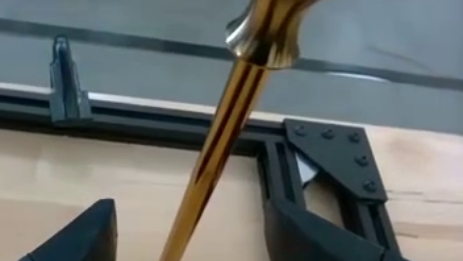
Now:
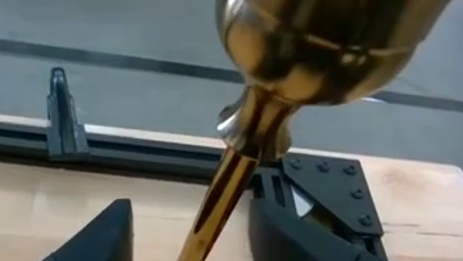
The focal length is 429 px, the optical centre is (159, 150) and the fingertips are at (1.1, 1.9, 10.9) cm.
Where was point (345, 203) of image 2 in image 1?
[349, 170]
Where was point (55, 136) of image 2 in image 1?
[58, 102]
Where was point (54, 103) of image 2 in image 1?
[57, 70]
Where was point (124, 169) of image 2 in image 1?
[127, 136]
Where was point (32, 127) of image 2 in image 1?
[34, 93]
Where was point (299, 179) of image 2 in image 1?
[303, 146]
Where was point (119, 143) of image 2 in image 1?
[122, 109]
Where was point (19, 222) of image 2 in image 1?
[22, 187]
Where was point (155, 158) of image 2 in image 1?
[158, 125]
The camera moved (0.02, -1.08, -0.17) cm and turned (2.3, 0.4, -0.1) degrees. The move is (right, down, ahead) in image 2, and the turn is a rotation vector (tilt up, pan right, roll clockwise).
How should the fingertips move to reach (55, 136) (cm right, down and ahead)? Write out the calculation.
Match in image 1: (58, 102)
Lens distortion: small
With the camera's turn undone = (58, 102) rotated by (-2.3, -0.4, 0.1) degrees = (55, 119)
Shift in y = 119 - 136 = -17 px
Pixels from centre = 119 - 150 = -31 px
Depth = (focal length * move down - pixels from centre * move ahead) / shift = (429 * (-1.08) - (-31) * (-0.17)) / (-17) = (-463.32 - 5.27) / (-17) = -468.59 / (-17) = 27.6 cm
Right of the camera = (x - centre x) * depth / focal length = (55 - 159) * 27.6 / 429 = -6.7 cm
Down from the camera = (y - centre y) * depth / focal length = (136 - 150) * 27.6 / 429 = -0.9 cm
Offset = (right, down, depth) - fingertips = (-6.7, -0.9, 27.6) - (1.1, 1.9, 10.9) = (-7.8, -2.8, 16.7) cm
Would closing now pinch that exact spot? no
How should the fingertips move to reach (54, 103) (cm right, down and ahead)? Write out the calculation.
Match in image 1: (57, 70)
Lens distortion: small
With the camera's turn undone = (57, 70) rotated by (-2.3, -0.4, 0.1) degrees = (55, 87)
Shift in y = 87 - 103 = -16 px
Pixels from centre = 87 - 150 = -63 px
Depth = (focal length * move down - pixels from centre * move ahead) / shift = (429 * (-1.08) - (-63) * (-0.17)) / (-16) = (-463.32 - 10.71) / (-16) = -474.03 / (-16) = 29.6 cm
Right of the camera = (x - centre x) * depth / focal length = (54 - 159) * 29.6 / 429 = -7.2 cm
Down from the camera = (y - centre y) * depth / focal length = (103 - 150) * 29.6 / 429 = -3.2 cm
Offset = (right, down, depth) - fingertips = (-7.2, -3.2, 29.6) - (1.1, 1.9, 10.9) = (-8.3, -5.1, 18.7) cm
Would closing now pinch that exact spot? no
